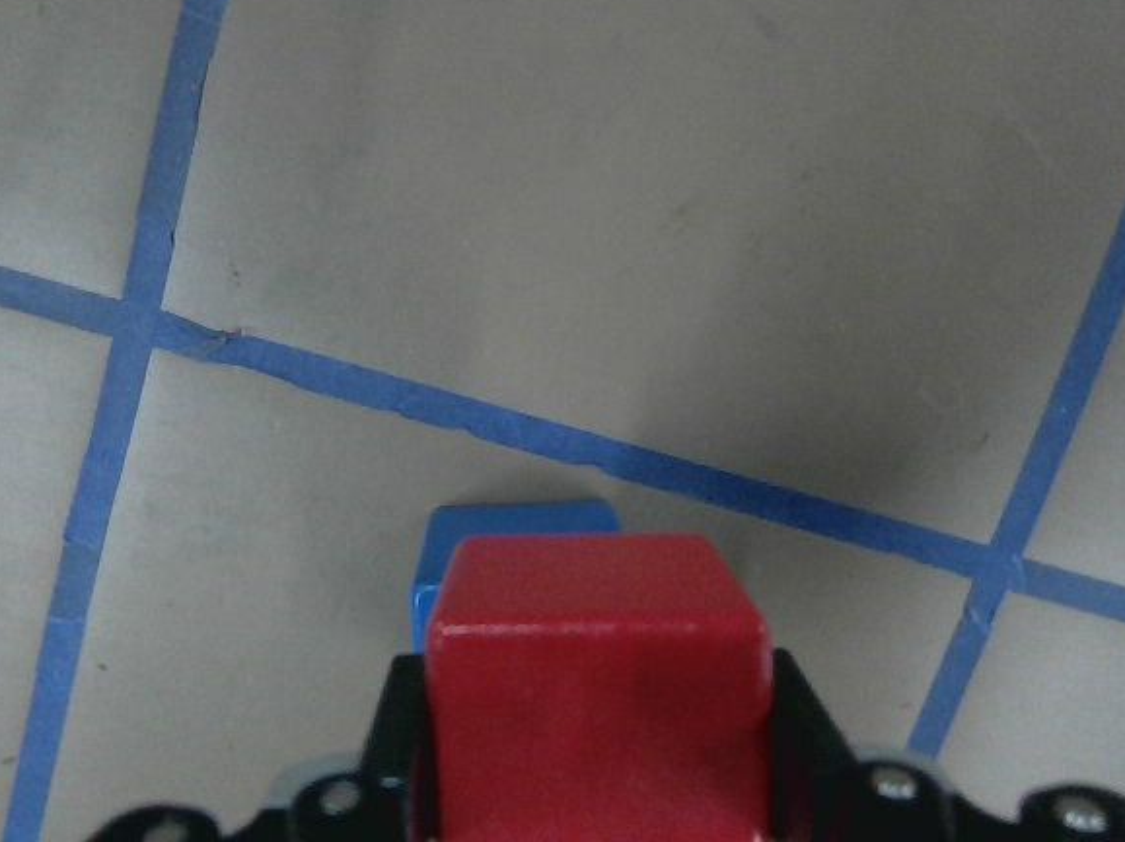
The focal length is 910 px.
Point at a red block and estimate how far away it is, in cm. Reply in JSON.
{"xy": [602, 666], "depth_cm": 13.0}
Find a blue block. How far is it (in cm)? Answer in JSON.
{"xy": [454, 522], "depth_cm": 23.0}
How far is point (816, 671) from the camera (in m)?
0.251
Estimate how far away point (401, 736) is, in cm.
12.7
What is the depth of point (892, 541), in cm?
24.4
